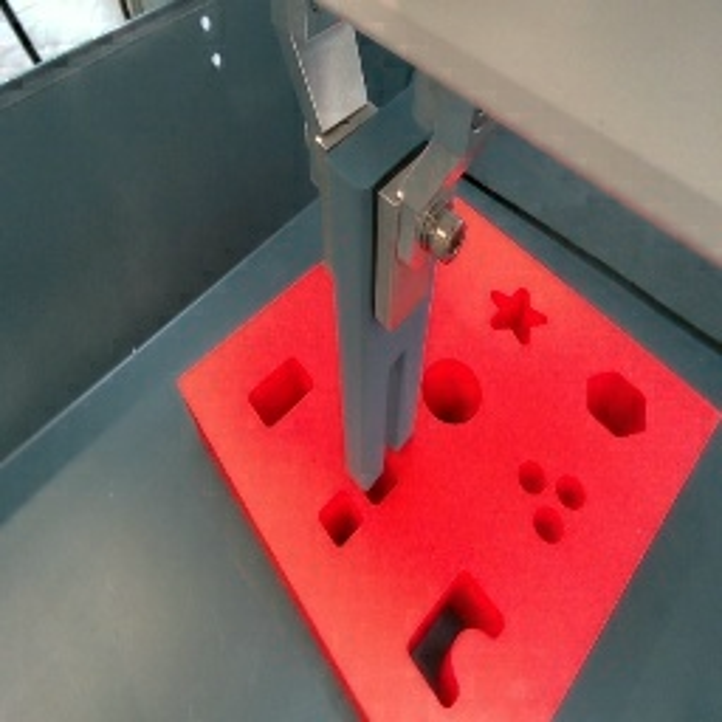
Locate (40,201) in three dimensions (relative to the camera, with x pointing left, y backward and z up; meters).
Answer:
(0.195, -0.272, 0.075)

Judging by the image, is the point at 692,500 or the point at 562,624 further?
the point at 692,500

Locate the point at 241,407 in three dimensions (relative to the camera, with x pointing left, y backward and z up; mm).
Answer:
(65, -258, -21)

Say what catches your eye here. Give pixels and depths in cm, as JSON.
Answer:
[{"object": "board", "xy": [269, 466], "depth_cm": 24.0}, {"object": "bar", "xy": [356, 339], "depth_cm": 15.7}]

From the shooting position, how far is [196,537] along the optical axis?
10.76 inches

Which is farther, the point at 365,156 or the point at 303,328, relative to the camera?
the point at 303,328

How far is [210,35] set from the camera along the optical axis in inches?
12.31

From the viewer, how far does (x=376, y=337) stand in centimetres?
16.0

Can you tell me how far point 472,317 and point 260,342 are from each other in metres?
0.14

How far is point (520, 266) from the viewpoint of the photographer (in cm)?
30.6

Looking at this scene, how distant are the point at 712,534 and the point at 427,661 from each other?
0.19 m

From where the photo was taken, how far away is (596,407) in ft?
0.92

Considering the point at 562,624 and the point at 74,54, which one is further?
the point at 74,54

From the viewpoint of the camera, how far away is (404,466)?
0.24 metres

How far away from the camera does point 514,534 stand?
22.0cm

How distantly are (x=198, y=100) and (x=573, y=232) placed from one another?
316 mm

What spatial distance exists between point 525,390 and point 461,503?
2.75 inches

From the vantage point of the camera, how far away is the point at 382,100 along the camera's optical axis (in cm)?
44.4
